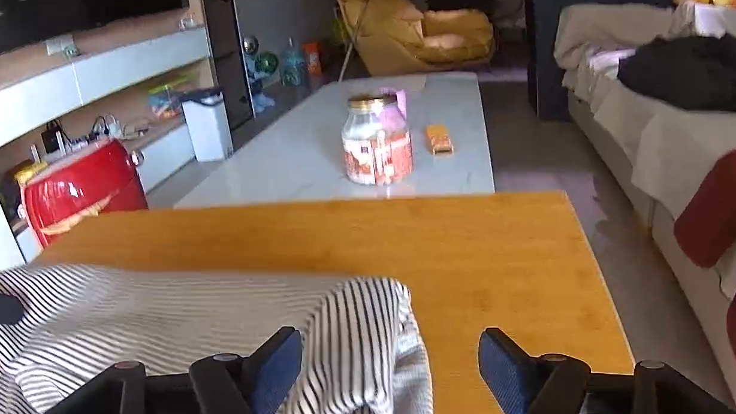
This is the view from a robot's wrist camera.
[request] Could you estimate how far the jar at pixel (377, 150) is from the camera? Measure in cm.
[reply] 73.6
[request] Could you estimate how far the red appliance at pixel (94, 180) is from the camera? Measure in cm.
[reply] 68.9
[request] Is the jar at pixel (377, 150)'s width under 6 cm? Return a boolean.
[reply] false
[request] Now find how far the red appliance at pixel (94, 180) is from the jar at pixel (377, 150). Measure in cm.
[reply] 52.3
